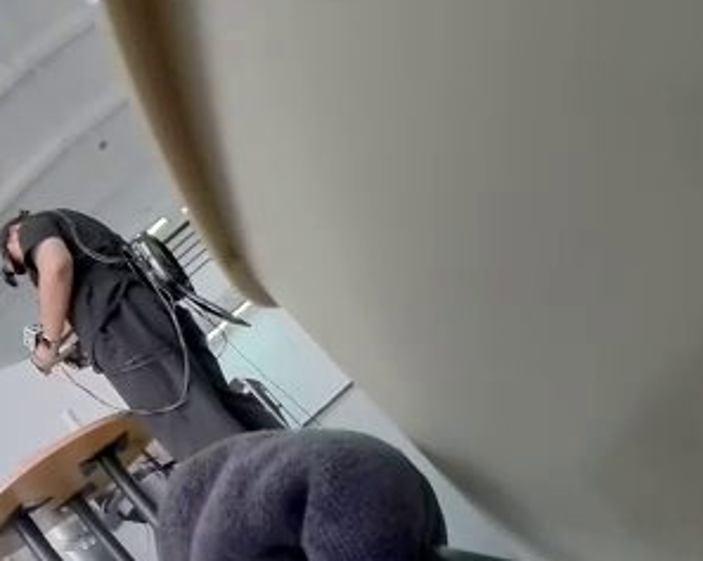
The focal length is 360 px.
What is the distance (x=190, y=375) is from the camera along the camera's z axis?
982mm

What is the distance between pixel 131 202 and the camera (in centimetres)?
655.3

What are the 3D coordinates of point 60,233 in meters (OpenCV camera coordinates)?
(-0.976, -0.207, 1.052)

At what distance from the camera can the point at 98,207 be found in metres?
5.983

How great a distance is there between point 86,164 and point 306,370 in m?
5.085

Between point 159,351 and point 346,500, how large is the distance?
1082 millimetres

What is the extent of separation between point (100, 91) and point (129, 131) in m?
0.928

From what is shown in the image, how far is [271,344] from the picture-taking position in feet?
19.029

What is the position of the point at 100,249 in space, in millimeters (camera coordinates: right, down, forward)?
(-838, -138, 1093)

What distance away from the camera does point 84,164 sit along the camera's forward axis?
525.9cm

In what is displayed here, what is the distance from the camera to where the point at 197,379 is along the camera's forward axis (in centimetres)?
98.5

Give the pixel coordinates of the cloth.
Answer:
(315,545)

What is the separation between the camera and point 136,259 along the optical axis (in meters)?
1.111

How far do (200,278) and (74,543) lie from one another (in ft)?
13.204

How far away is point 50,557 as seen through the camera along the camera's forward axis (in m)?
0.769
